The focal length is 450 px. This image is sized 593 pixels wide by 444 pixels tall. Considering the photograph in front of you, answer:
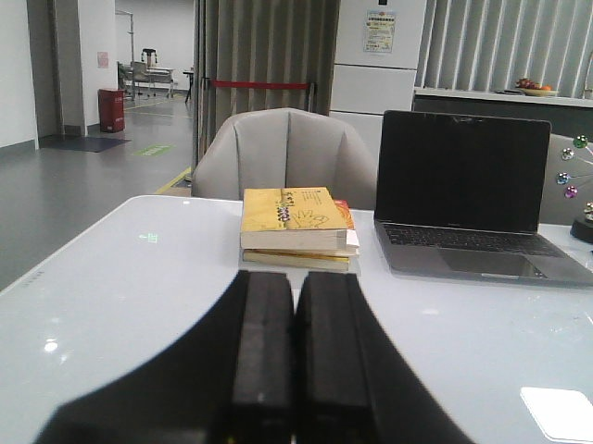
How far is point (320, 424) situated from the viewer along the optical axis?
68 millimetres

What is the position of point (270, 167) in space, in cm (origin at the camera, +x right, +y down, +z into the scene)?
(-7.1, -8.8, 118.6)

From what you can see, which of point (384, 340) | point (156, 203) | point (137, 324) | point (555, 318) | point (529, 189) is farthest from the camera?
point (156, 203)

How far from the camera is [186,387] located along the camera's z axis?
0.225 feet

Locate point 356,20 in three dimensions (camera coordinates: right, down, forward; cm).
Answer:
(38.8, -119.1, 300.6)

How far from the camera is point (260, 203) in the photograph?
2.370 ft

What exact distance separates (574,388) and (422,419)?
1.518 ft

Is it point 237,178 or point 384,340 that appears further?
point 237,178

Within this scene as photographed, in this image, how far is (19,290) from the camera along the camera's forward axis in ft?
1.780

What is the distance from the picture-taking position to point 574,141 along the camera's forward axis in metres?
0.836

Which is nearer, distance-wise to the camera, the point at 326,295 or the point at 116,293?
the point at 326,295

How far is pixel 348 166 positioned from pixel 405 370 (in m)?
1.076

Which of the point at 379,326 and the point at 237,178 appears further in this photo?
the point at 237,178

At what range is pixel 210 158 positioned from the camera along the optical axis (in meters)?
1.103

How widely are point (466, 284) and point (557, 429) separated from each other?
26.3 centimetres

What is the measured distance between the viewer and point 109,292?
54.9cm

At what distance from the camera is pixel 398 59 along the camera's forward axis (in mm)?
3040

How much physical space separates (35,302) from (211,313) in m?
0.518

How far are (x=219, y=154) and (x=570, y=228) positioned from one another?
77.8cm

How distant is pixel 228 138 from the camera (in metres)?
1.140

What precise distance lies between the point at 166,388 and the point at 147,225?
743mm

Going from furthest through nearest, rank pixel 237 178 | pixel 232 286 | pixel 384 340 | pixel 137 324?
pixel 237 178
pixel 137 324
pixel 232 286
pixel 384 340

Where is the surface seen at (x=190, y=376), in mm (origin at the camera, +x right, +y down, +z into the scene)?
(-17, 27, 71)
